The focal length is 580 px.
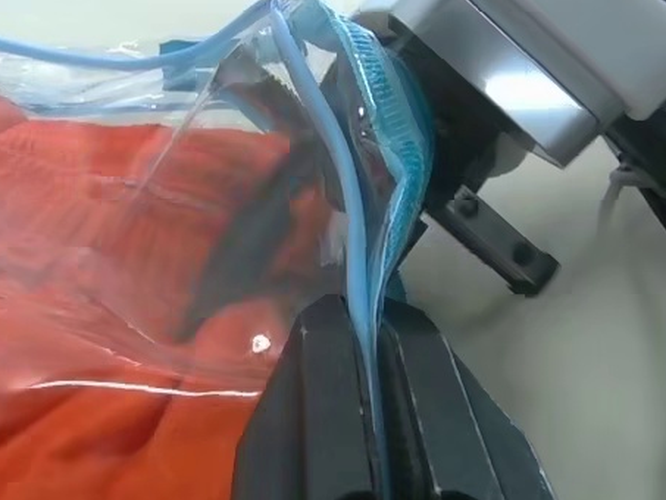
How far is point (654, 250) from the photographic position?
0.25 metres

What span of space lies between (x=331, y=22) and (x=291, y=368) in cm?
7.7

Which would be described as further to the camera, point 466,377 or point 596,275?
point 596,275

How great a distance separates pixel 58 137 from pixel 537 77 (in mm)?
153

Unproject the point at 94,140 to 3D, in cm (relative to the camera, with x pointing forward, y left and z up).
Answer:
(18.9, 7.9, 3.7)

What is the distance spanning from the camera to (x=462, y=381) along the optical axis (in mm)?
71

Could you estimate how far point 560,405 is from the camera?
0.17 m

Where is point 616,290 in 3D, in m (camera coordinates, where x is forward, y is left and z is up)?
(0.221, -0.104, -0.015)

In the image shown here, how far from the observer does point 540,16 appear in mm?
103

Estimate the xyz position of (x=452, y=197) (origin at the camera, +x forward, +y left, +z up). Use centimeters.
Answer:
(16.0, -3.2, 1.4)

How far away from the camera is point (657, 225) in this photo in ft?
0.86

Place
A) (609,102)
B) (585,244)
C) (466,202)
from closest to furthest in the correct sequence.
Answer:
(609,102) < (466,202) < (585,244)

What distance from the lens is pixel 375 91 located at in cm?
10.7

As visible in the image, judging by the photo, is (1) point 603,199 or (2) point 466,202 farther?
(1) point 603,199

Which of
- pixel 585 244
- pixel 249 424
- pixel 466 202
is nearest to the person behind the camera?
pixel 249 424

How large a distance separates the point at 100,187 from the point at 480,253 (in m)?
0.12

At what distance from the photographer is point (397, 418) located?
0.07 m

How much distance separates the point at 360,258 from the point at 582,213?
7.86 inches

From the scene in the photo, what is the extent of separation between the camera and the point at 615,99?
0.11 metres

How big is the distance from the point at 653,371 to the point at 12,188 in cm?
21.1

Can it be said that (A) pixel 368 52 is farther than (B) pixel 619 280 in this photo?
No

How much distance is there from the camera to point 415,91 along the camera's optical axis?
0.11m

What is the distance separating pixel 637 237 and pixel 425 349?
0.21 m
